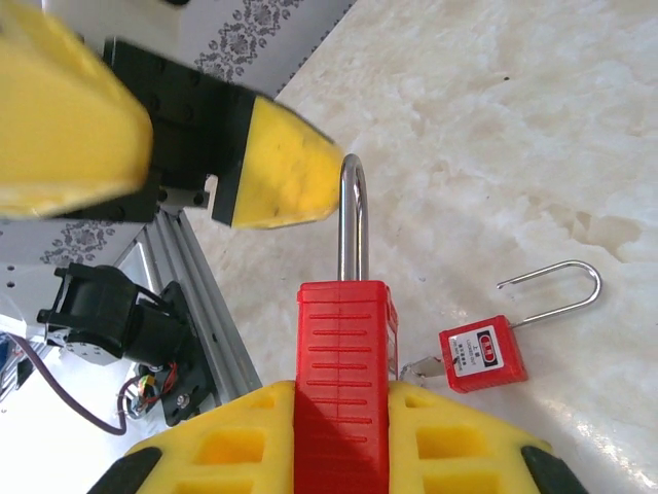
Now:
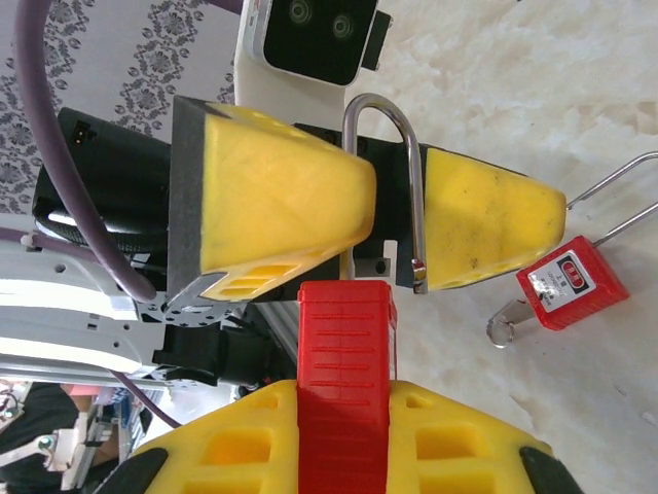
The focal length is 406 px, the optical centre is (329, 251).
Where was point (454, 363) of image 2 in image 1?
hidden
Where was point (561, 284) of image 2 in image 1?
[475, 354]
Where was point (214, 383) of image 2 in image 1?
[119, 355]
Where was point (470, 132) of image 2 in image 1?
[432, 184]
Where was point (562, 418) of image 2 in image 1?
hidden
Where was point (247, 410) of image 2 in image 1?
on the gripper
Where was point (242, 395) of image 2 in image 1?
[141, 373]
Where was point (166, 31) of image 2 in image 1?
out of view
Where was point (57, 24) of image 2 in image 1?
out of view
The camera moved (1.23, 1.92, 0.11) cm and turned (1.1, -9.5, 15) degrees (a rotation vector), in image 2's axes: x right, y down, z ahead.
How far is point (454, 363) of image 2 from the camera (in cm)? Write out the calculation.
In image 1: hidden, so can't triangulate
Depth by eye ≈ 29.9 cm
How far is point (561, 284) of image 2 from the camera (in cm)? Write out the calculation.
In image 1: (475, 354)
Lens distortion: small
Without the rotation = (475, 354) rotated by (-1.1, 9.5, -15) degrees = (582, 317)
Disparity in y = 317 - 284 = 33 px
Pixels from centre = 317 - 251 = 66 px
Depth = (focal length × move down - pixels from centre × move ahead) / disparity = (406 × 1.92 - 66 × 0.11) / 33 = (779.52 - 7.26) / 33 = 772.26 / 33 = 23.4 cm
